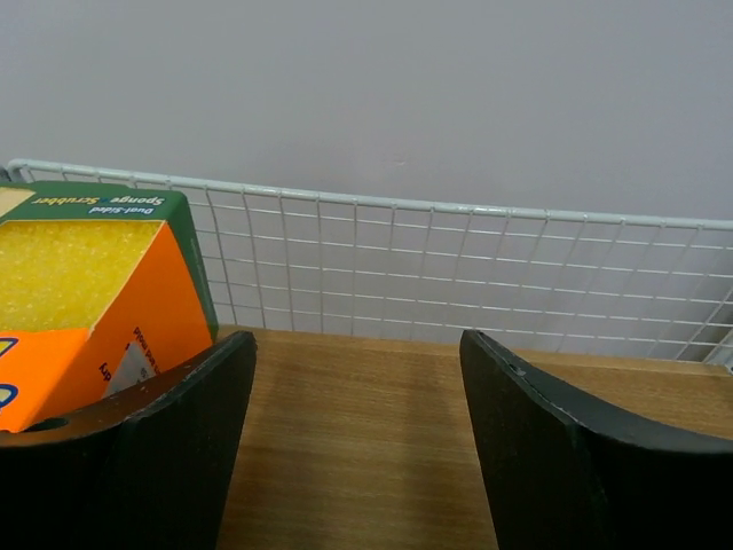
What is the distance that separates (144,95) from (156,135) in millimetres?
22

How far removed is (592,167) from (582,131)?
2.5 cm

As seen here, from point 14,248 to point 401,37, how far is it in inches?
7.18

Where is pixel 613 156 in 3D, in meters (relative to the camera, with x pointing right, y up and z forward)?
(0.141, 0.070, 0.254)

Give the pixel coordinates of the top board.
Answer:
(378, 448)

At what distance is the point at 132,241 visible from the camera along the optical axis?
12.6 cm

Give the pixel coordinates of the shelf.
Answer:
[458,269]

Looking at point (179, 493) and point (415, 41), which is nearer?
point (179, 493)

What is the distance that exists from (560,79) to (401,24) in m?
0.086

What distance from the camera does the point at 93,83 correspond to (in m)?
0.228

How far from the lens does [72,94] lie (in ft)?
0.761

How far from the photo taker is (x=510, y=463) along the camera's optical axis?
101 millimetres

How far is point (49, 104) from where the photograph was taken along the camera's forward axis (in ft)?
0.771

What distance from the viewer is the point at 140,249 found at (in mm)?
123

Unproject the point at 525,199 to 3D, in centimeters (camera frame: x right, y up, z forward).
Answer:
(9.7, 4.8, 27.3)

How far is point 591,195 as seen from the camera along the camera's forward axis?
271mm

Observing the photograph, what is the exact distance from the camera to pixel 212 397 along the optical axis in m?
0.107

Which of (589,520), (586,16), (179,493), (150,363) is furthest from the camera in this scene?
(586,16)

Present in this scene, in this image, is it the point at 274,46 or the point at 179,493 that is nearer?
the point at 179,493
